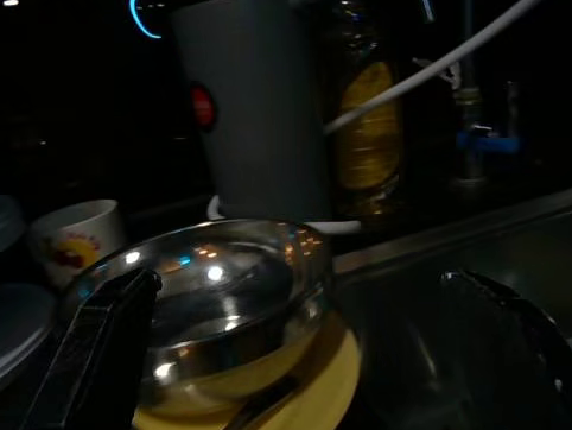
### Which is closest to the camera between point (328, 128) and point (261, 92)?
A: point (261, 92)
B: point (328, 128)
A

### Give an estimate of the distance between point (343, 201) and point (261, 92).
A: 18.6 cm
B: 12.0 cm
A

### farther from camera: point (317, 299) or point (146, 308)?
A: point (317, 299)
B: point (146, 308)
A

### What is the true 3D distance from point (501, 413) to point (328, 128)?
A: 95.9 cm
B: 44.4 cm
B

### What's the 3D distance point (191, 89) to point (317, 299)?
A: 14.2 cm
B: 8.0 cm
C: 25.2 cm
C

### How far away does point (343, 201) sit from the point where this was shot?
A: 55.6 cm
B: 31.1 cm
A

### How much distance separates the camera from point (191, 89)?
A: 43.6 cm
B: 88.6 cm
A

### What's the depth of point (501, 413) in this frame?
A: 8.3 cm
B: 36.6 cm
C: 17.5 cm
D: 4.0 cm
A

